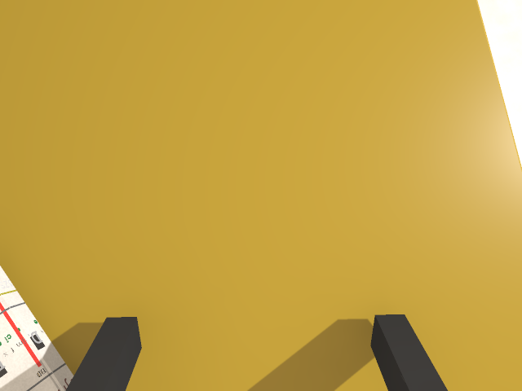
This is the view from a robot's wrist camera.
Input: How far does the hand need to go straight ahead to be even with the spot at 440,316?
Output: 0.6 centimeters
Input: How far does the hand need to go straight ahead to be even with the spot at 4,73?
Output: 5.6 centimeters
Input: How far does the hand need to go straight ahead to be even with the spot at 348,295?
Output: 1.1 centimeters
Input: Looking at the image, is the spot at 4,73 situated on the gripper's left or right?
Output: left
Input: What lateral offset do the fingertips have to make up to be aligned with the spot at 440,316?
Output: right: 7.2 centimeters
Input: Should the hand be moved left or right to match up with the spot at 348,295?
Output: right
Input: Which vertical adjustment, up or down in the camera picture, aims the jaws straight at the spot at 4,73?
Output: up
